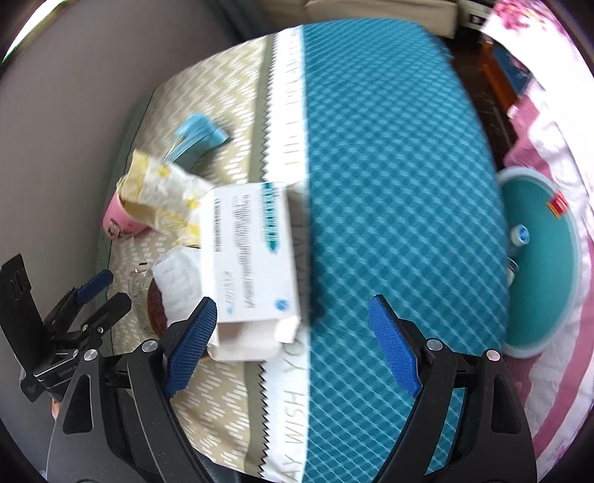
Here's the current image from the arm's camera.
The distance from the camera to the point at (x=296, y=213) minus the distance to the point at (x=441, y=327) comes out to 5.6 cm.
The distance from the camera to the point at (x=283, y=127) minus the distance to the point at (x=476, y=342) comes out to 9.3 cm.
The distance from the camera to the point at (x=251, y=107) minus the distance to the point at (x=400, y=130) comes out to 6.2 cm.
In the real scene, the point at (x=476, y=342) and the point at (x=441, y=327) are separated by 4.1 cm, point to point.
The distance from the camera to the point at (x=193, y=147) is 22.5 cm.
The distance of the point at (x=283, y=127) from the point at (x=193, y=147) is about 10.3 cm.
